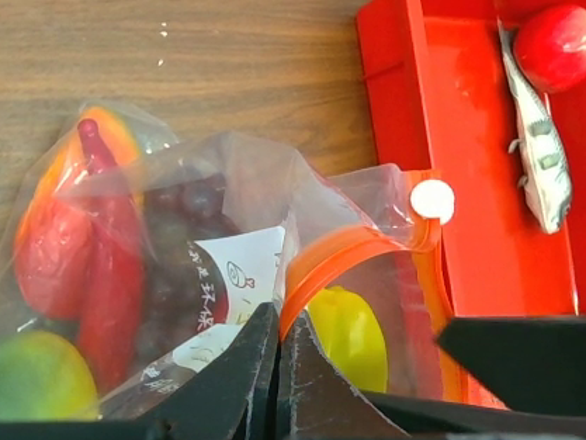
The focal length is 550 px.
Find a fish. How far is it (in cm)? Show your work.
Location: (547, 186)
Endpoints: (499, 20), (558, 230)
Span in pixels = √((558 - 499)² + (230 - 20)²) = 218 px
True span ≈ 21.3 cm
Depth = focal length · true span / span in pixels = 550 · 21.3 / 218 = 53.7 cm
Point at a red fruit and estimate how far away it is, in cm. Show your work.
Location: (560, 47)
Endpoints: (541, 12), (576, 83)
Span in pixels = √((576 - 541)² + (83 - 12)²) = 79 px
True span ≈ 7.6 cm
Depth = focal length · true span / span in pixels = 550 · 7.6 / 79 = 52.9 cm
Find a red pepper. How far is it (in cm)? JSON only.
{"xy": [113, 300], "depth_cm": 32.0}
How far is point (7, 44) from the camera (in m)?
0.306
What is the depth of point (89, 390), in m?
0.300
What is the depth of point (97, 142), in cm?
32.2
